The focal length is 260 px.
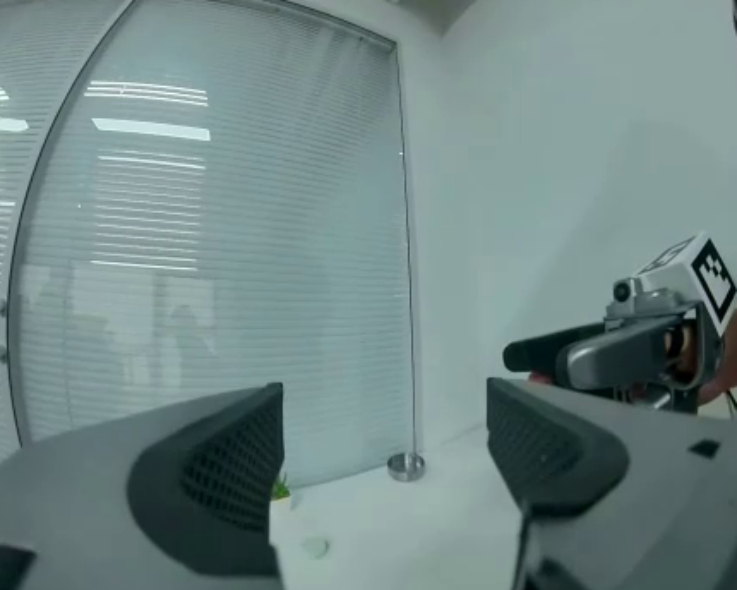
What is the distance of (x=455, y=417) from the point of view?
83.8 centimetres

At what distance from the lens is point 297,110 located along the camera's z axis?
0.669 metres

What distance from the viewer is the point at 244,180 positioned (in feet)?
1.974

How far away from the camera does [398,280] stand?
2.623 feet

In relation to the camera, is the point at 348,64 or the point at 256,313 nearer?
the point at 256,313

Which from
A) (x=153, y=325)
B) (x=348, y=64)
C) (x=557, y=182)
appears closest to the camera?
(x=153, y=325)

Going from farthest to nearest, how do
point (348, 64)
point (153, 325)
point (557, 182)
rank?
point (348, 64)
point (557, 182)
point (153, 325)

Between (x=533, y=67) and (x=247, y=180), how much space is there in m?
1.046

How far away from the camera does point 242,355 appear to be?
1.935 ft

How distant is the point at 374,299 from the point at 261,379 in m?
0.372

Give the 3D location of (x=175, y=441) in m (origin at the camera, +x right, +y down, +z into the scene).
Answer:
(-0.043, 0.034, 0.049)

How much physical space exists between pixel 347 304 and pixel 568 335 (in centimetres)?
58.2

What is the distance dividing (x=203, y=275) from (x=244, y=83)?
590 millimetres

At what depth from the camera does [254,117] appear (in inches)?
24.08

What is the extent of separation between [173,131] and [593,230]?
1.150m

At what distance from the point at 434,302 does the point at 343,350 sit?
331 mm

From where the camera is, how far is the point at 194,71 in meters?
0.520

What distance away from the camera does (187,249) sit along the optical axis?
0.539m

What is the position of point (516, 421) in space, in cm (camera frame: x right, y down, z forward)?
(4.6, 4.2, 7.3)

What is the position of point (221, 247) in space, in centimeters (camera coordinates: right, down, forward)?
(-35.5, -10.5, 57.7)

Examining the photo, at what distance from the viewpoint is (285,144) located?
0.654m

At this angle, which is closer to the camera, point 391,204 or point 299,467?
point 299,467

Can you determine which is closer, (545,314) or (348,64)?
(545,314)
